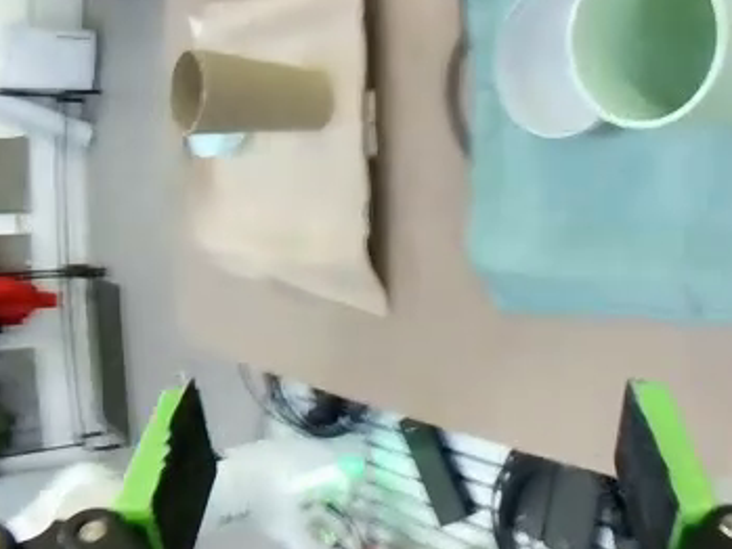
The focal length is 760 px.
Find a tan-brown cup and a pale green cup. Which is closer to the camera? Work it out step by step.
Tan-brown cup: at (221, 93), depth: about 70.6 cm
Pale green cup: at (670, 47), depth: about 40.8 cm
Depths: 40.8 < 70.6
Answer: pale green cup
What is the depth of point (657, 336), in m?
0.521
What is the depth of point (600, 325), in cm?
56.1
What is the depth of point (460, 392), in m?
0.681
